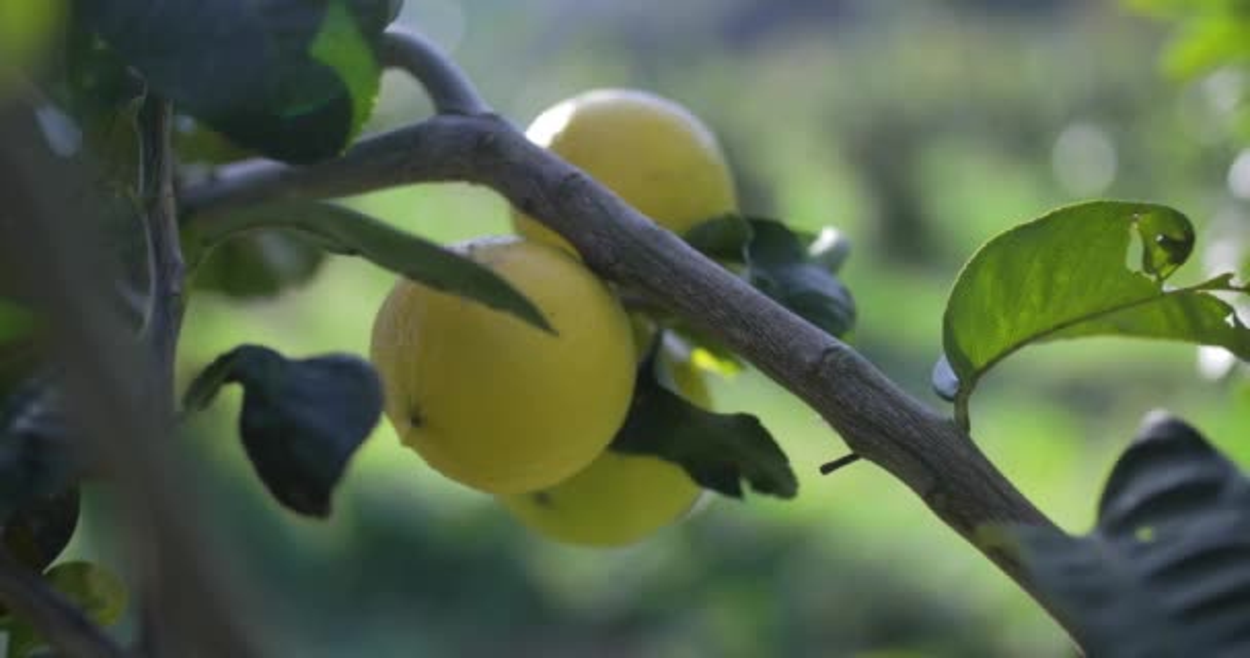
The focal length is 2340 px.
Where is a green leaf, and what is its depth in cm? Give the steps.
Position in the image: (369, 247)
Endpoints: (188, 223), (549, 325)
Size in the image = √((549 − 188)² + (325 − 223)²) = 375 px
Physical size ≈ 9.0 cm
Depth = focal length × physical size / size in the image = 2340 × 9.0 / 375 = 56.2 cm
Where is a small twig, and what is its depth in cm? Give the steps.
Position in the image: (163, 243)
Endpoints: (151, 95), (171, 412)
Size in the image = √((171 − 151)² + (412 − 95)²) = 318 px
Physical size ≈ 7.8 cm
Depth = focal length × physical size / size in the image = 2340 × 7.8 / 318 = 57.4 cm
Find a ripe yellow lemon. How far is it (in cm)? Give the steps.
Position in the image: (506, 371)
Endpoints: (385, 387), (632, 356)
Size in the image = √((632 − 385)² + (387 − 356)²) = 249 px
Physical size ≈ 6.4 cm
Depth = focal length × physical size / size in the image = 2340 × 6.4 / 249 = 60.1 cm
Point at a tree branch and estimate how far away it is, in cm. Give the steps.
Position in the image: (671, 288)
Endpoints: (233, 165), (1047, 523)
Size in the image = √((1047 − 233)² + (523 − 165)²) = 889 px
Physical size ≈ 22.3 cm
Depth = focal length × physical size / size in the image = 2340 × 22.3 / 889 = 58.7 cm
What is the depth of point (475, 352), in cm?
60.0
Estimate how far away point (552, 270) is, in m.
0.605
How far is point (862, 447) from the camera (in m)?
0.564
